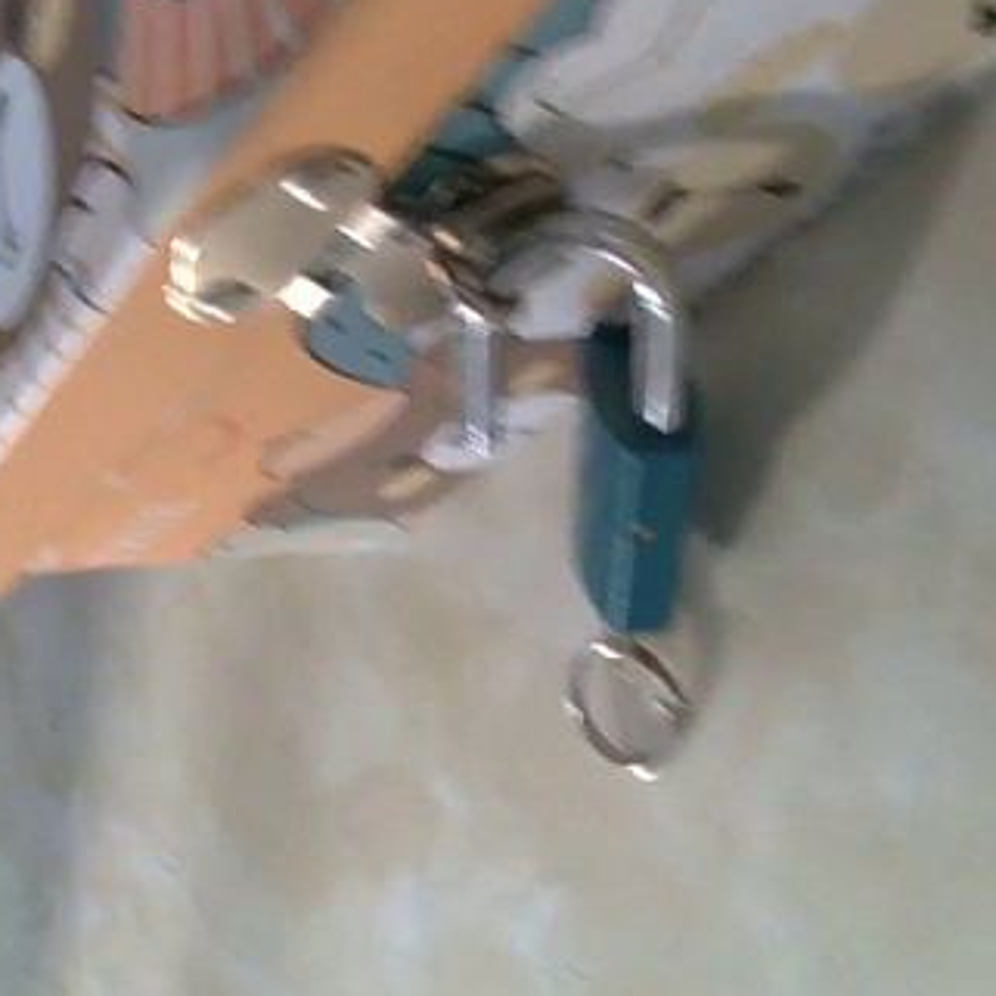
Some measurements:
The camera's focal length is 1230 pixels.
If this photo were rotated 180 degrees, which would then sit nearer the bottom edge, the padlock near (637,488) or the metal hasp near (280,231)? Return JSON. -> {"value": "the metal hasp"}
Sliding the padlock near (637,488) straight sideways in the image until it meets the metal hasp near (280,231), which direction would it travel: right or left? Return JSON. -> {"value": "left"}
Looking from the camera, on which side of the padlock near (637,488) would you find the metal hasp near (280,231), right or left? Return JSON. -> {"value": "left"}
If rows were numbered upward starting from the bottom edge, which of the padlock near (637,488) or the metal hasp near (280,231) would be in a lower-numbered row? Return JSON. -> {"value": "the padlock"}
